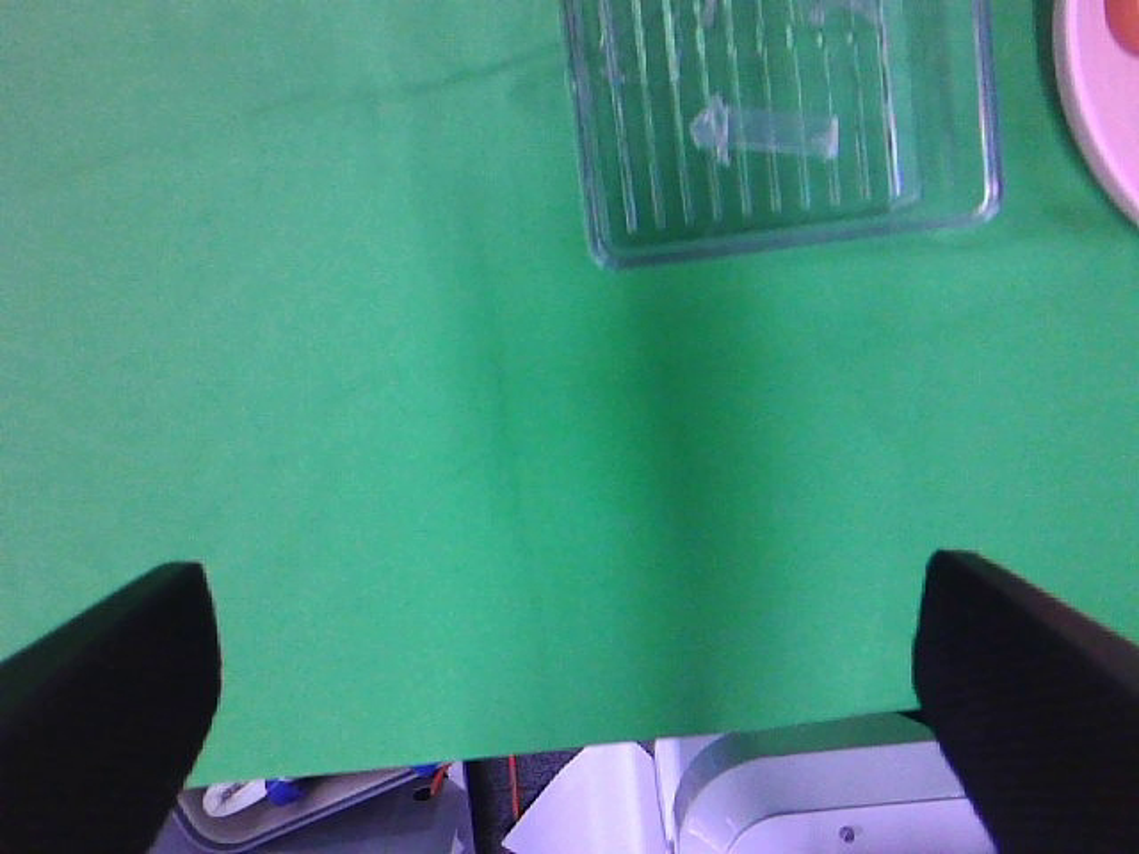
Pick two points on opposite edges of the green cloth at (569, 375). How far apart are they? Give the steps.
True size ~ 25.8 cm
Endpoints: (569, 105), (569, 744)
Apparent size = 744 - 105 = 639 px
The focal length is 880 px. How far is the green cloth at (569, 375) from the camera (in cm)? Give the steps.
Depth = focal length * true size / apparent size = 880 * 25.8 / 639 = 35.5 cm
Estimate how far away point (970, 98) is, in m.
0.331
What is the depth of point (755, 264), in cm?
34.1
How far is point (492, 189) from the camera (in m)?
0.340
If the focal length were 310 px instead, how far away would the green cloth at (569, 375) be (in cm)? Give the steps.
Depth = focal length * true size / apparent size = 310 * 25.8 / 639 = 12.5 cm
